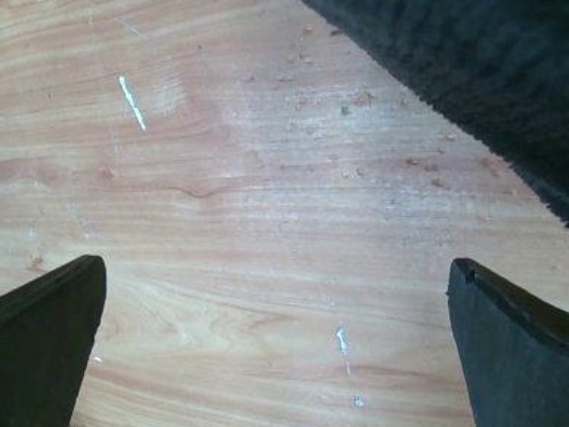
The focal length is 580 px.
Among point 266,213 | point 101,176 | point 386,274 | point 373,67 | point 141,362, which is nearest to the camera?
point 373,67

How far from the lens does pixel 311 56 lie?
0.21 metres

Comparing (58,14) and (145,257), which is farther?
(145,257)

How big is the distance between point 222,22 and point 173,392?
0.22 m

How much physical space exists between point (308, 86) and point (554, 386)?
0.15 metres

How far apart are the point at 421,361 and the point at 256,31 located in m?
0.15

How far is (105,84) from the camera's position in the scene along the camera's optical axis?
269 millimetres

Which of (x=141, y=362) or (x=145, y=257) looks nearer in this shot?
(x=145, y=257)

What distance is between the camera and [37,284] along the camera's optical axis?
12.2 centimetres

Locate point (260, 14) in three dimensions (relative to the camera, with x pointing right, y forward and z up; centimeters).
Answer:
(-0.9, 21.0, 7.4)

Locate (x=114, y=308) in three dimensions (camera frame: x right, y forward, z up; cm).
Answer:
(-9.9, 34.0, -5.5)

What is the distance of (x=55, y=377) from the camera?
12.2 centimetres

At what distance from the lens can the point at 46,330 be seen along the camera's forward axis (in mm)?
118

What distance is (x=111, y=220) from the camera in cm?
30.8

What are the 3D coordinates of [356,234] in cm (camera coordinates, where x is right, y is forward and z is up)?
(2.9, 22.7, -0.8)

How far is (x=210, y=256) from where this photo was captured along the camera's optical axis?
0.28 meters

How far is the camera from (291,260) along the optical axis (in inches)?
9.87

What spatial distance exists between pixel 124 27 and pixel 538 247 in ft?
0.62

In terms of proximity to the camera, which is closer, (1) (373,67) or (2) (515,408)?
(2) (515,408)

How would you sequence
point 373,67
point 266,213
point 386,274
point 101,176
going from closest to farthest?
point 373,67 → point 386,274 → point 266,213 → point 101,176

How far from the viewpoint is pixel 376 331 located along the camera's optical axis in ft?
0.79

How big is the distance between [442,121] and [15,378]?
14.5 centimetres

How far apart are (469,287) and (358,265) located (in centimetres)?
10.1
